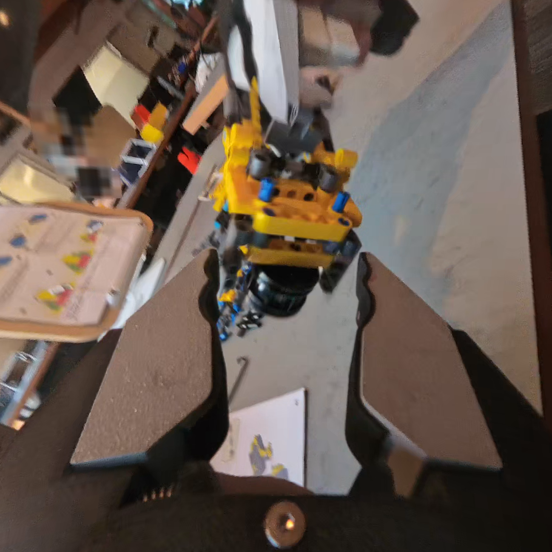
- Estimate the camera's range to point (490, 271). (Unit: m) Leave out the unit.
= 0.167
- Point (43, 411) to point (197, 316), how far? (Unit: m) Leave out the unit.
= 0.039
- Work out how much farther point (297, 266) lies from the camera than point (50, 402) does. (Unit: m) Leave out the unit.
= 0.066
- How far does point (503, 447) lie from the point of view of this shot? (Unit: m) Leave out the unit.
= 0.061
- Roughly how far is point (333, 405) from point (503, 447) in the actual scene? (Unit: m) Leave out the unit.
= 0.148
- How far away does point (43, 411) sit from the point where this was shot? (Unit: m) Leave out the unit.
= 0.071
